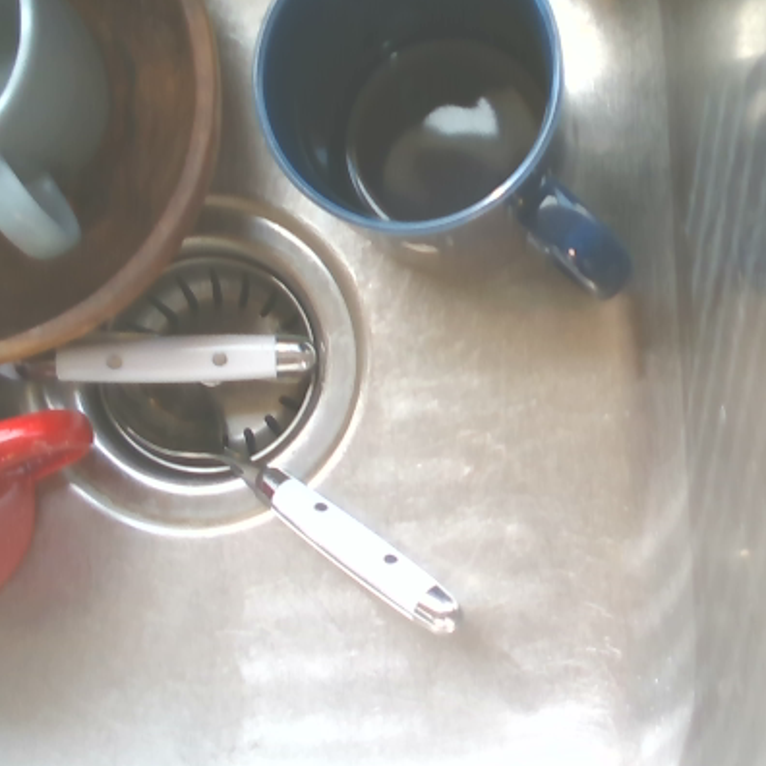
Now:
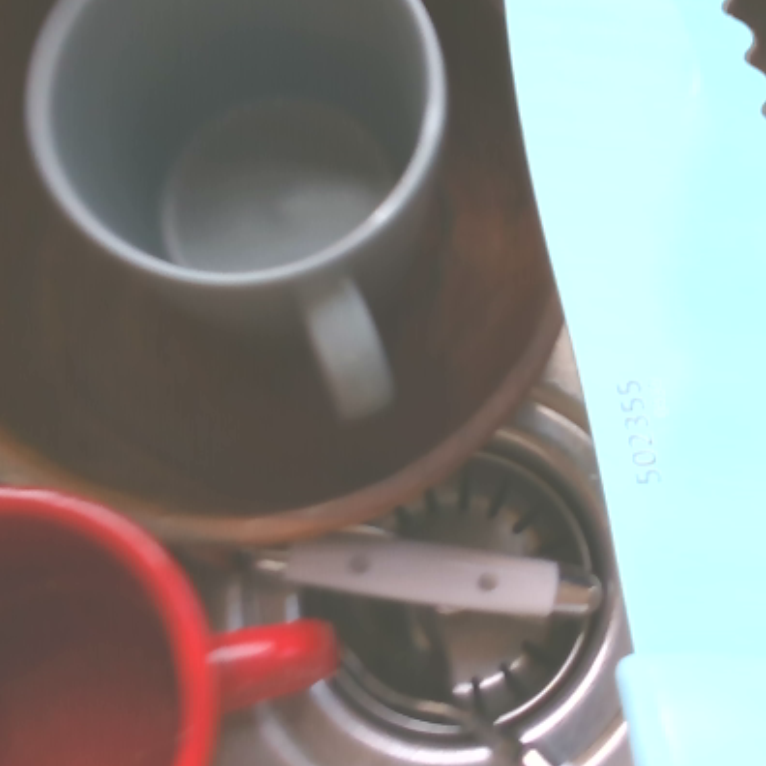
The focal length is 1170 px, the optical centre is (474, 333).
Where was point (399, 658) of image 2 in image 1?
[170, 423]
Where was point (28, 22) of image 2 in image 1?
out of view
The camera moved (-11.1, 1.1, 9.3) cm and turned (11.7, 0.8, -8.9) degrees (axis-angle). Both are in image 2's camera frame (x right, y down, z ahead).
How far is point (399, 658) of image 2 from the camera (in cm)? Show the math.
Same point in image 1: (170, 423)
Lens distortion: small
Corrected for the turn = (170, 423) rotated by (-11.7, -0.8, 8.9) degrees = (112, 618)
Disparity in x = 112 - 399 = -287 px
Pixels from centre = 112 - 474 = -362 px
Depth = (focal length * move right - pixels from centre * move ahead) / disparity = (1170 * (-11.1) - (-362) * 9.3) / (-287) = (-12987 - (-3366.6)) / (-287) = -9620.4 / (-287) = 33.5 cm
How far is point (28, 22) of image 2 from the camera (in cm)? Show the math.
Same point in image 1: out of view, so can't triangulate
Depth by eye ≈ 31.1 cm
